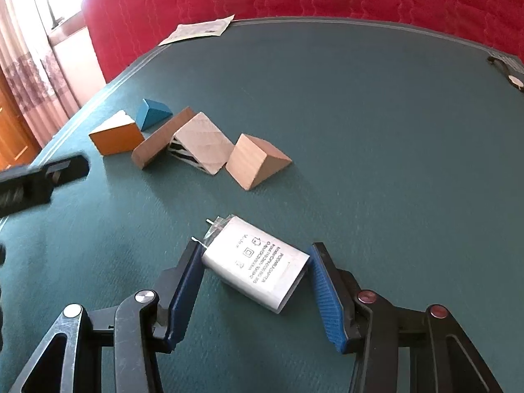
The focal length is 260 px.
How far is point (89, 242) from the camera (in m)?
0.16
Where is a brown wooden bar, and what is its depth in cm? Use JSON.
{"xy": [161, 142], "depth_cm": 18.1}
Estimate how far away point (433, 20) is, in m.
0.32
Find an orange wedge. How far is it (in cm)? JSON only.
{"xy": [116, 136], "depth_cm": 20.5}
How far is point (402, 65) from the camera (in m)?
0.24
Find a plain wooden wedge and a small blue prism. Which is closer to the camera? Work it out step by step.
Plain wooden wedge: pixel (257, 161), depth ≈ 15.8 cm
Small blue prism: pixel (152, 112), depth ≈ 23.2 cm
Depths: 15.8 < 23.2
Answer: plain wooden wedge
